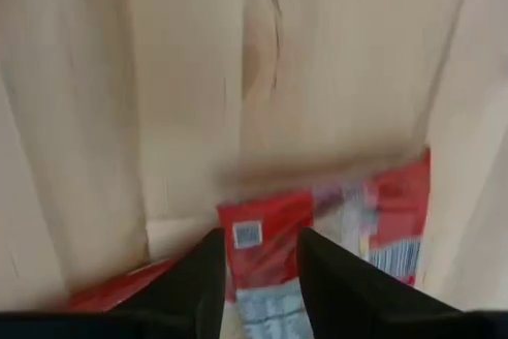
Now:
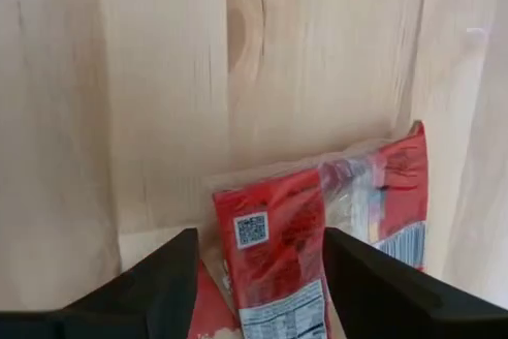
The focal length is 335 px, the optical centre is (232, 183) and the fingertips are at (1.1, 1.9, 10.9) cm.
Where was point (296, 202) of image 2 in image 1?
[288, 216]
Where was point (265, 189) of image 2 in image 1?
[262, 205]
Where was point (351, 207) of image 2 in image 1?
[342, 223]
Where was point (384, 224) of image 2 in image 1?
[375, 238]
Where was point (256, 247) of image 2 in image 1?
[251, 248]
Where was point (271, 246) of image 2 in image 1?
[264, 248]
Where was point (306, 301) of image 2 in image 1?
[294, 290]
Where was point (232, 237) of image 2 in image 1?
[231, 239]
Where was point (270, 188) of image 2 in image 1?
[266, 204]
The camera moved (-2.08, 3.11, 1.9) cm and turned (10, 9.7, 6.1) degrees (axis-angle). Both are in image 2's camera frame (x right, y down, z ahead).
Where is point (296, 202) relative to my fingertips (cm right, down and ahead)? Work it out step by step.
In image 1: (288, 216)
Lens distortion: small
Corrected for the turn = (288, 216) rotated by (-10, -9.7, -6.1) degrees = (238, 272)
Parallax in y = 272 - 202 = 70 px
Pixels from centre = 272 - 183 = 89 px
Depth = (focal length · move down - pixels from centre · move ahead) / parallax = (335 · 3.11 - 89 · 1.9) / 70 = (1041.85 - 169.1) / 70 = 872.75 / 70 = 12.5 cm
Right of the camera = (x - centre x) · depth / focal length = (296 - 232) · 12.5 / 335 = 2.4 cm
Down from the camera = (y - centre y) · depth / focal length = (202 - 183) · 12.5 / 335 = 0.7 cm
Offset = (right, down, depth) - fingertips = (2.4, 0.7, 12.5) - (1.1, 1.9, 10.9) = (1.3, -1.2, 1.6) cm
Between the fingers? no
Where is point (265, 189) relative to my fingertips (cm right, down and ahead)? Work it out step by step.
In image 1: (262, 205)
Lens distortion: small
Corrected for the turn = (262, 205) rotated by (-10, -9.7, -6.1) degrees = (211, 265)
Parallax in y = 265 - 189 = 76 px
Pixels from centre = 265 - 183 = 82 px
Depth = (focal length · move down - pixels from centre · move ahead) / parallax = (335 · 3.11 - 82 · 1.9) / 76 = (1041.85 - 155.8) / 76 = 886.05 / 76 = 11.7 cm
Right of the camera = (x - centre x) · depth / focal length = (265 - 232) · 11.7 / 335 = 1.2 cm
Down from the camera = (y - centre y) · depth / focal length = (189 - 183) · 11.7 / 335 = 0.2 cm
Offset = (right, down, depth) - fingertips = (1.2, 0.2, 11.7) - (1.1, 1.9, 10.9) = (0.1, -1.7, 0.8) cm
Between the fingers? maybe
